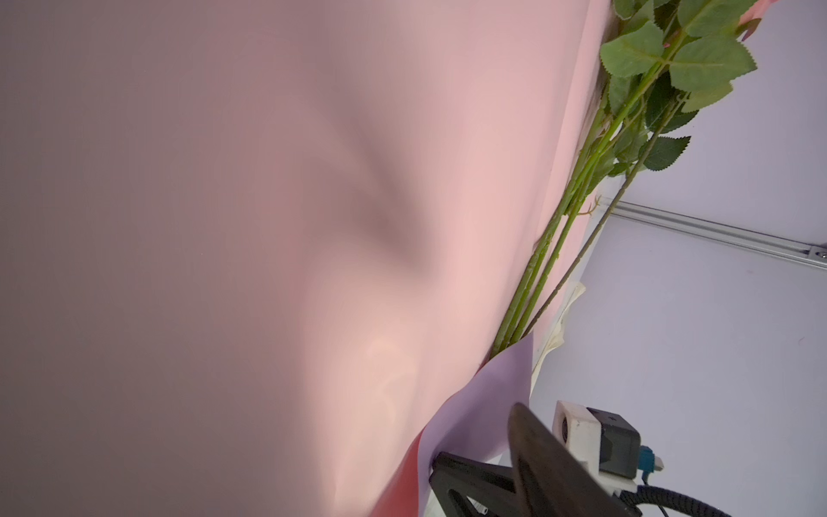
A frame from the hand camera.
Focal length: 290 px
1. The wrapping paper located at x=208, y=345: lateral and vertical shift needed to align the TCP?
left 4.6 cm, up 4.0 cm
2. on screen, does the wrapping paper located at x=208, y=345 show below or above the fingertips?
above
